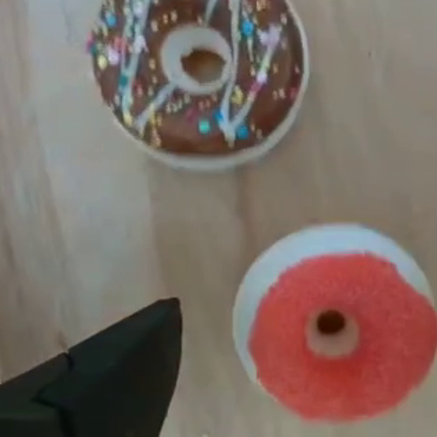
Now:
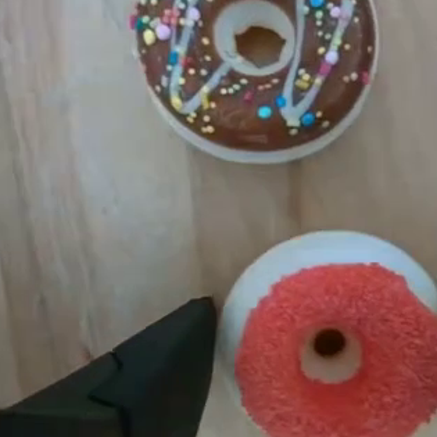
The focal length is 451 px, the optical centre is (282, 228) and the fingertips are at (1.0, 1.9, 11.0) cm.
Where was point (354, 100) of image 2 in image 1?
[285, 114]
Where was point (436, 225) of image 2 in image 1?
[370, 218]
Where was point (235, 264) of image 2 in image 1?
[191, 259]
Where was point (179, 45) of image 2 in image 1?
[128, 69]
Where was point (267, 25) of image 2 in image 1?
[209, 48]
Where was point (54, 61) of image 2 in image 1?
[24, 79]
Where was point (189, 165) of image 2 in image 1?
[147, 172]
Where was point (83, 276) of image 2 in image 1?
[56, 272]
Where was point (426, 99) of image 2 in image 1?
[356, 107]
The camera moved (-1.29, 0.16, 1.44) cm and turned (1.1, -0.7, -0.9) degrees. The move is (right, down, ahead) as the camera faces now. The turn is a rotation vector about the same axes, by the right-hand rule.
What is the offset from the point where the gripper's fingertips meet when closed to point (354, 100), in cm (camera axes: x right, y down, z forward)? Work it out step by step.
Same point in image 1: (285, 114)
Lens distortion: small
Corrected for the turn = (285, 114) rotated by (-1.1, 0.7, 0.9) degrees = (292, 123)
Shift in x = 292 - 354 = -62 px
Pixels from centre = 292 - 282 = 10 px
Depth = (focal length * move right - pixels from centre * move ahead) / shift = (451 * (-1.29) - 10 * 1.44) / (-62) = (-581.79 - 14.4) / (-62) = -596.19 / (-62) = 9.6 cm
Right of the camera = (x - centre x) * depth / focal length = (354 - 282) * 9.6 / 451 = 1.5 cm
Down from the camera = (y - centre y) * depth / focal length = (100 - 228) * 9.6 / 451 = -2.7 cm
Offset = (right, down, depth) - fingertips = (1.5, -2.7, 9.6) - (1.0, 1.9, 11.0) = (0.5, -4.6, -1.4) cm
Would closing now pinch that exact spot? no
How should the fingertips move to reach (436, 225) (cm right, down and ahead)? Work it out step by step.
Same point in image 1: (370, 218)
Lens distortion: small
Corrected for the turn = (370, 218) rotated by (-1.1, 0.7, 0.9) degrees = (376, 228)
Shift in x = 376 - 436 = -60 px
Pixels from centre = 376 - 282 = 94 px
Depth = (focal length * move right - pixels from centre * move ahead) / shift = (451 * (-1.29) - 94 * 1.44) / (-60) = (-581.79 - 135.36) / (-60) = -717.15 / (-60) = 12.0 cm
Right of the camera = (x - centre x) * depth / focal length = (436 - 282) * 12.0 / 451 = 4.1 cm
Down from the camera = (y - centre y) * depth / focal length = (225 - 228) * 12.0 / 451 = -0.1 cm
Offset = (right, down, depth) - fingertips = (4.1, -0.1, 12.0) - (1.0, 1.9, 11.0) = (3.1, -2.0, 1.0) cm
Would closing now pinch that exact spot? no
